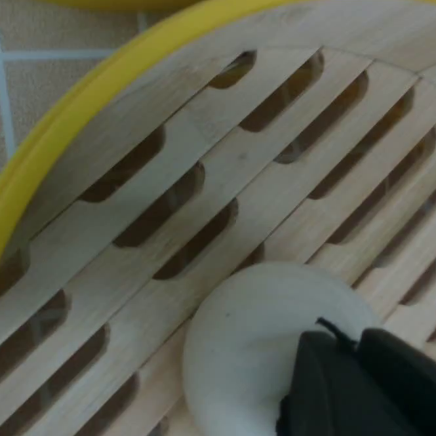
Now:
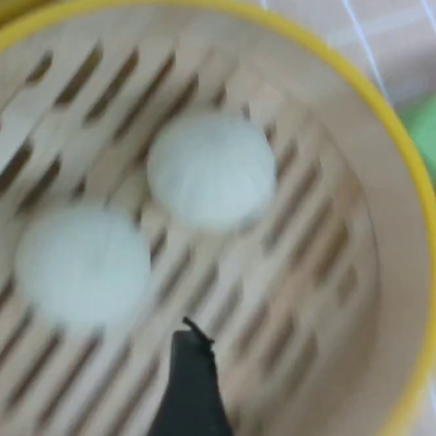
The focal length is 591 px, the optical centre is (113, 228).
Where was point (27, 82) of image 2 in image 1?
[213, 84]
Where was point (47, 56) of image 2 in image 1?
[250, 53]
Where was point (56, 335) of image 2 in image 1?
out of view
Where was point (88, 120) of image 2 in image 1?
[282, 156]
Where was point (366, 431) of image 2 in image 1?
out of view
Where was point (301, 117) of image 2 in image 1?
out of view
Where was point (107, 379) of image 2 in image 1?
out of view
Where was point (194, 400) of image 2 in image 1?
on the gripper
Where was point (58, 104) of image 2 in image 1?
[248, 123]
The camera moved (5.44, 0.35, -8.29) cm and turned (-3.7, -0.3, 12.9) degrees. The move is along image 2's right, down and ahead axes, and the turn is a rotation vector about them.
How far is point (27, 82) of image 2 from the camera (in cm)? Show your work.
Same point in image 1: (213, 84)
Lens distortion: small
Corrected for the turn = (213, 84) rotated by (3.7, 0.3, -12.9) degrees = (178, 23)
Parallax in x = 178 - 27 = 151 px
Pixels from centre = 178 - 113 = 65 px
Depth = (focal length × move right - pixels from centre × move ahead) / parallax = (591 × 5.44 - 65 × (-8.29)) / 151 = (3215.04 - (-538.85)) / 151 = 3753.89 / 151 = 24.9 cm
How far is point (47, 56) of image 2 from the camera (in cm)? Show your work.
Same point in image 1: (250, 53)
Lens distortion: small
Corrected for the turn = (250, 53) rotated by (3.7, 0.3, -12.9) degrees = (209, -17)
Parallax in x = 209 - 47 = 162 px
Pixels from centre = 209 - 113 = 96 px
Depth = (focal length × move right - pixels from centre × move ahead) / parallax = (591 × 5.44 - 96 × (-8.29)) / 162 = (3215.04 - (-795.84)) / 162 = 4010.88 / 162 = 24.8 cm
